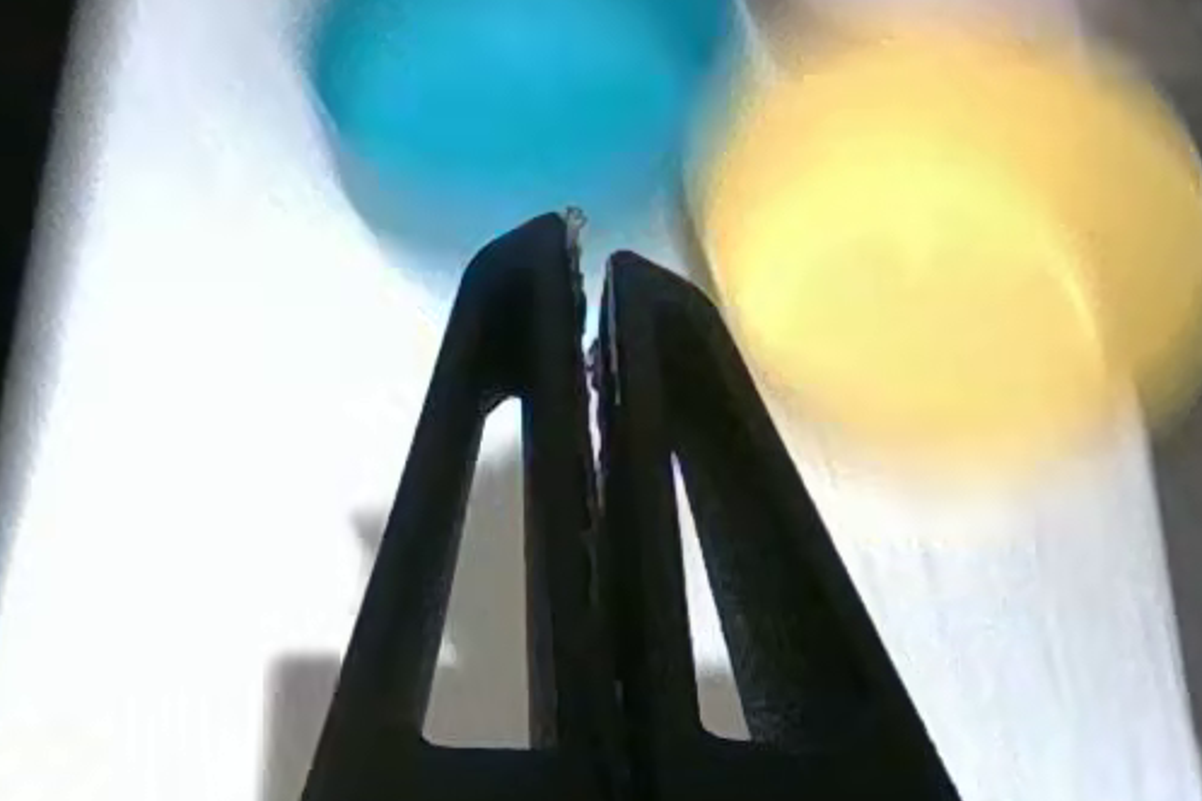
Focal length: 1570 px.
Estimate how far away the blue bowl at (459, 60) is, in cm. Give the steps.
Real size ≈ 11.3 cm
Edges: (313, 72), (729, 40)
Apparent size = √((729 - 313)² + (72 - 40)²) = 417 px
Depth = focal length · real size / apparent size = 1570 · 11.3 / 417 = 42.5 cm
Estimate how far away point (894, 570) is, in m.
0.38
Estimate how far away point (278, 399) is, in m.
0.41
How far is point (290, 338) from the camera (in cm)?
41.3
